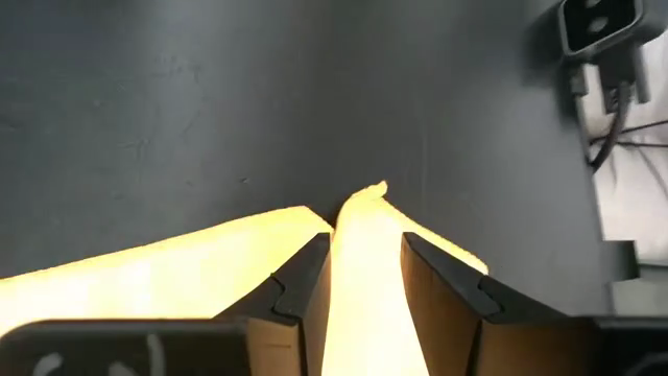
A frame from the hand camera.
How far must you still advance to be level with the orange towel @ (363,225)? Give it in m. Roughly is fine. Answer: 0.05 meters
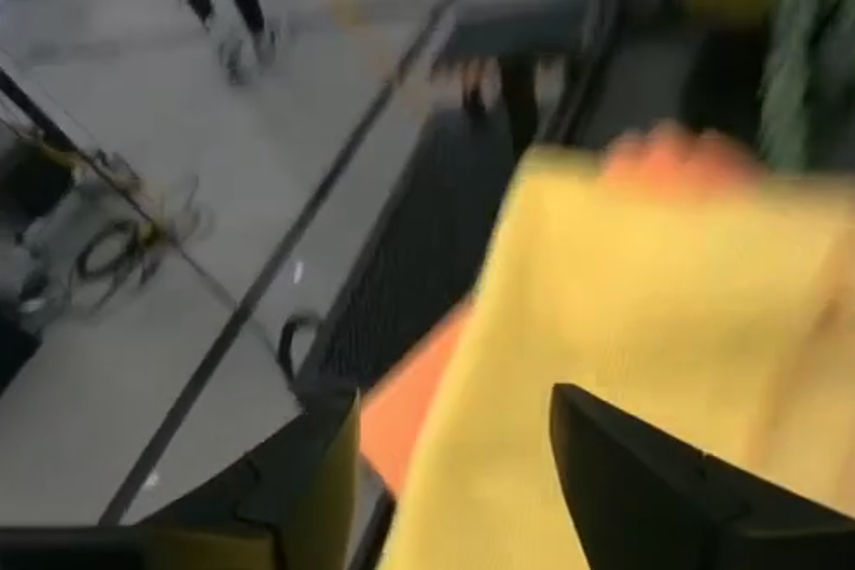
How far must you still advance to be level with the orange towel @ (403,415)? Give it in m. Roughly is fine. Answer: 0.10 meters
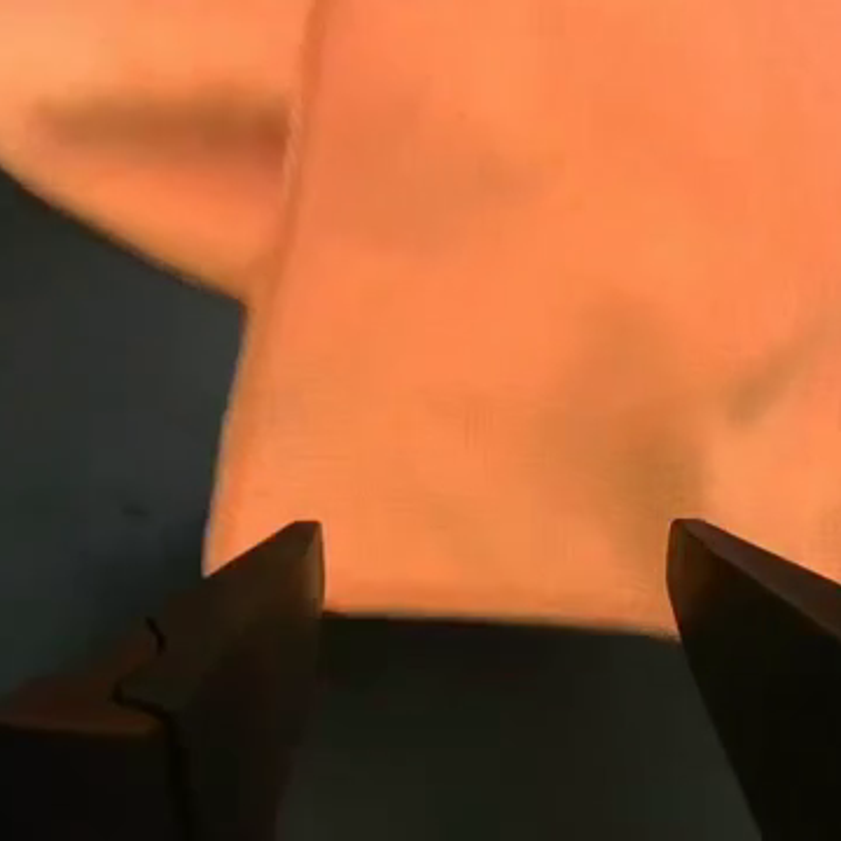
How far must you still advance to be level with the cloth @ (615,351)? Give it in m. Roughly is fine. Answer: 0.06 meters
